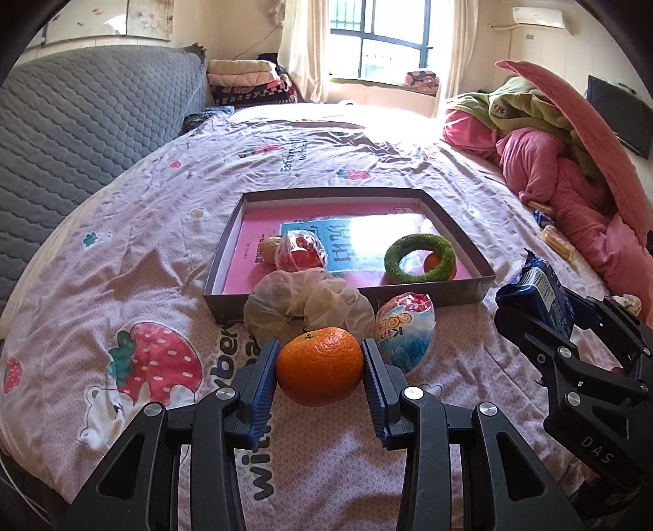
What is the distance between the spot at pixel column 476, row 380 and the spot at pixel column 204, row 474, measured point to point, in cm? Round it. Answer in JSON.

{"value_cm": 23}

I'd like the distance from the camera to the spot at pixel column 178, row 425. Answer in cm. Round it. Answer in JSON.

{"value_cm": 6}

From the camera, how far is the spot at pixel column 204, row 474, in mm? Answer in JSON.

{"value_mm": 42}

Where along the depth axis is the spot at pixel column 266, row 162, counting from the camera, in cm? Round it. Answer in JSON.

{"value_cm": 53}

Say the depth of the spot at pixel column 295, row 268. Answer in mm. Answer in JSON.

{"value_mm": 216}

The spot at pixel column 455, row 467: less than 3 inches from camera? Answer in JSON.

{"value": false}

